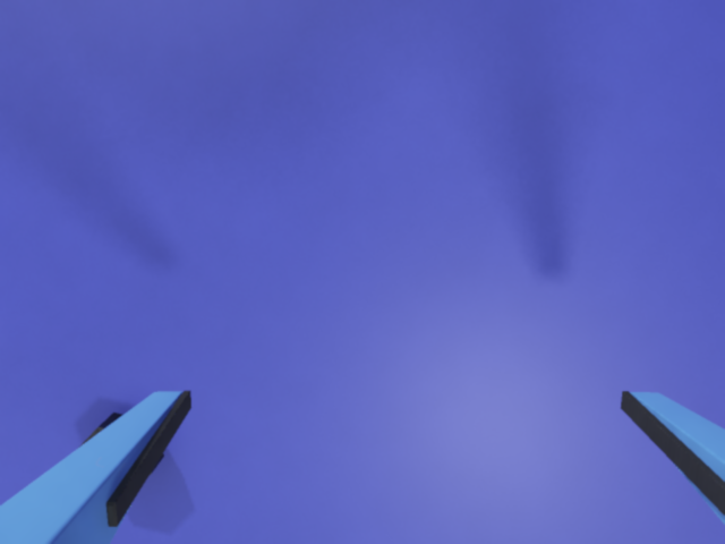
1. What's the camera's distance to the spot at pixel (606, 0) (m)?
0.150 m.
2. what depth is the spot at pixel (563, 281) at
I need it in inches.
6.4 in.
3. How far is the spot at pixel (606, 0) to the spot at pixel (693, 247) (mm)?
68 mm.
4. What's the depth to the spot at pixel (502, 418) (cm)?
17.0 cm.
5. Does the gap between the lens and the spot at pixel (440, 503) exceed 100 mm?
Yes.
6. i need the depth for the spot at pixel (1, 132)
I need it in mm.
159 mm.
